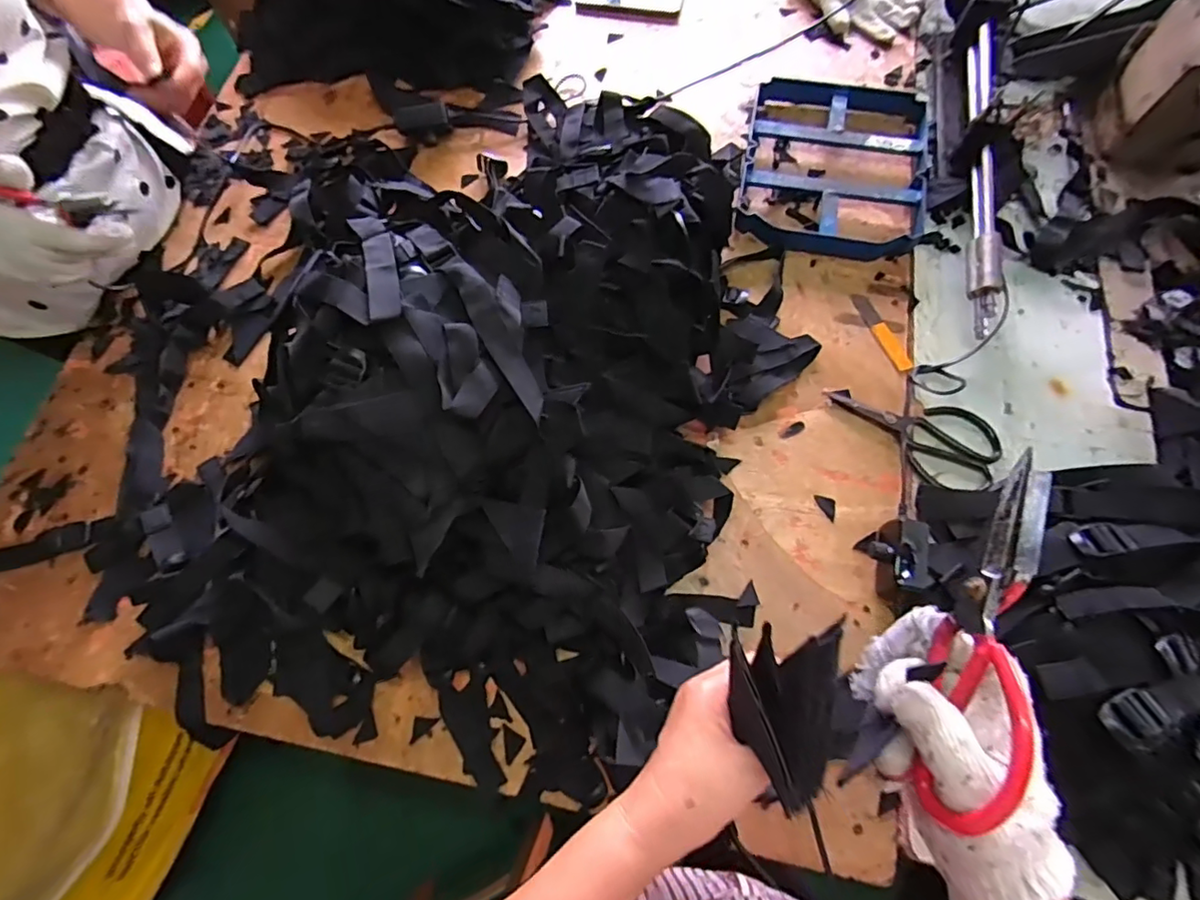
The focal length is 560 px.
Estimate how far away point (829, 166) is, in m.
0.692
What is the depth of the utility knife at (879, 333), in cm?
65.2
